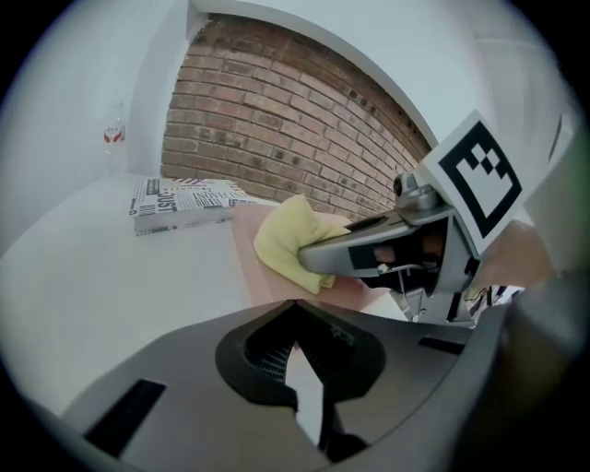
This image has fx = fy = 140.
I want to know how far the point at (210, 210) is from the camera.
23.2 centimetres.
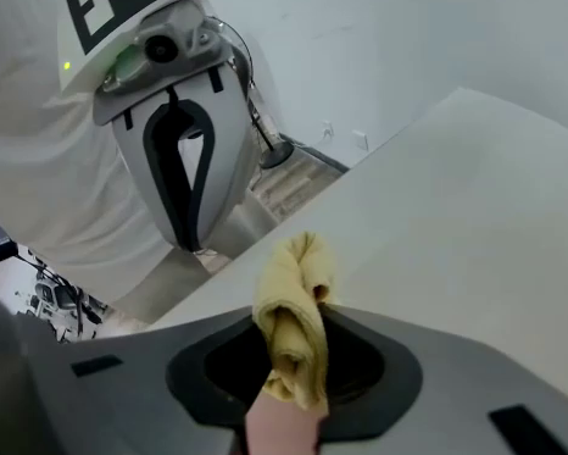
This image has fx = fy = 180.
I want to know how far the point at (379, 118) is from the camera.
65.3 centimetres.
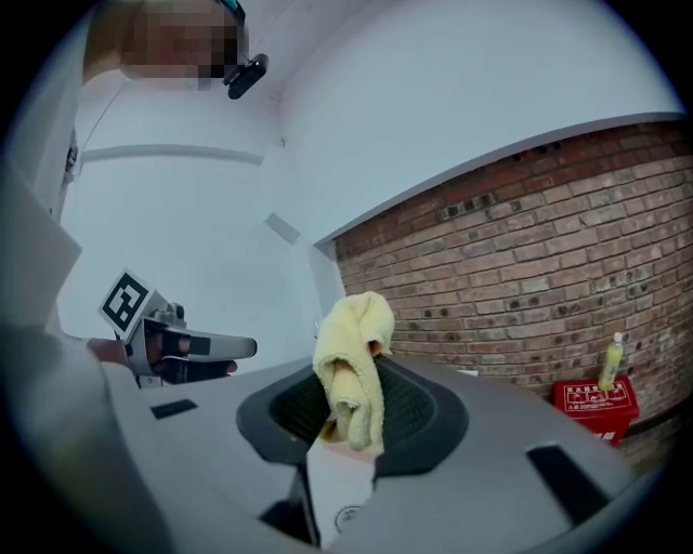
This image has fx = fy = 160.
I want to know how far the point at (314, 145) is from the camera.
84.5 centimetres.
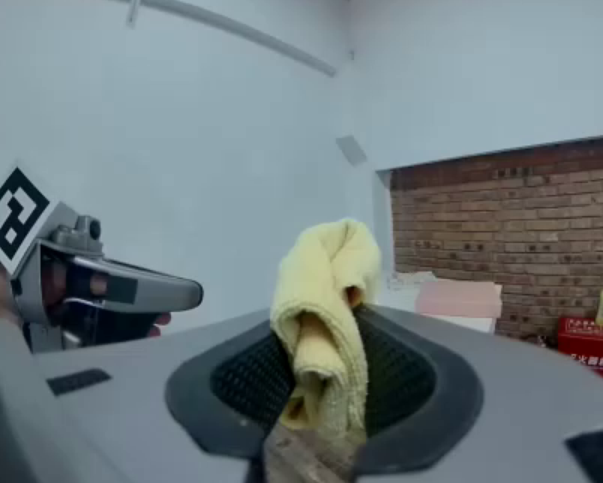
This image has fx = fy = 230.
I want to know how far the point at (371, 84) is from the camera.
127.9 centimetres.
